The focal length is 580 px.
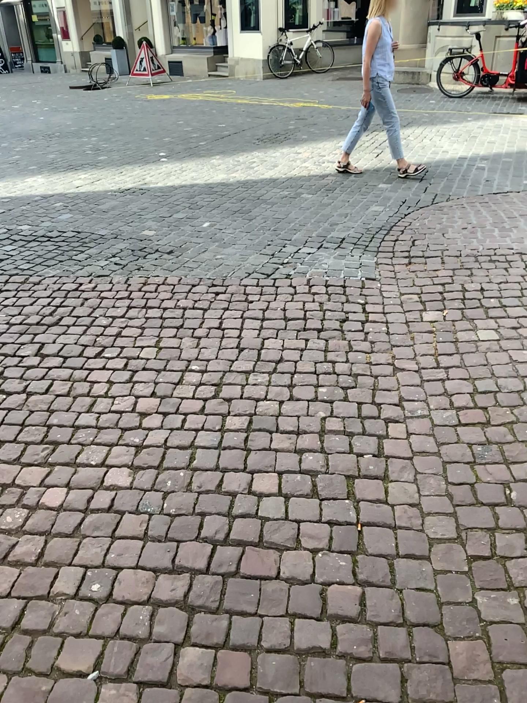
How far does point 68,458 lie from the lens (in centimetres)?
223

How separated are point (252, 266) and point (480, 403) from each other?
1.95 m

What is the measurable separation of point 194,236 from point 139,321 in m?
1.40

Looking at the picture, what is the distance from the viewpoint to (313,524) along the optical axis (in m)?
1.89

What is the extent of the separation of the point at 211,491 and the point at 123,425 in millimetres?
558

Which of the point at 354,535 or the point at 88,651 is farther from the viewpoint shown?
the point at 354,535

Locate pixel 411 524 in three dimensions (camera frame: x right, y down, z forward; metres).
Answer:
(0.48, 0.58, 1.88)

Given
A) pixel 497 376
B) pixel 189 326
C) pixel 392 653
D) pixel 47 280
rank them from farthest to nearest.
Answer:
pixel 47 280
pixel 189 326
pixel 497 376
pixel 392 653

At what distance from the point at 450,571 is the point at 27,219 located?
14.5ft

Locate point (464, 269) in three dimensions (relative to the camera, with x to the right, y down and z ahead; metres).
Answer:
(1.28, -0.48, 3.70)

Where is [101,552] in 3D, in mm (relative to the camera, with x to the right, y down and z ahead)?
(-501, 648, 1811)

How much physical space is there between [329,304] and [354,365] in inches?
27.3

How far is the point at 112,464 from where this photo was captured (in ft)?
7.18

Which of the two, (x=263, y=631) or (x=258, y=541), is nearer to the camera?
(x=263, y=631)

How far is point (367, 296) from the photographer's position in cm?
345

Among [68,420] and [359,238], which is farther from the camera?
[359,238]

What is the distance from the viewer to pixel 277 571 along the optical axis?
1729 millimetres

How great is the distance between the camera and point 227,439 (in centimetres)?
230

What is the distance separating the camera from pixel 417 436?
7.46 ft

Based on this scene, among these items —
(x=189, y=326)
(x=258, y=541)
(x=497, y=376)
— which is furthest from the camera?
(x=189, y=326)

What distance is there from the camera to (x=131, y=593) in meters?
1.68

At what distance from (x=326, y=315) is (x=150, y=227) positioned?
202cm

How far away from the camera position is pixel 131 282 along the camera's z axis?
3.73 metres
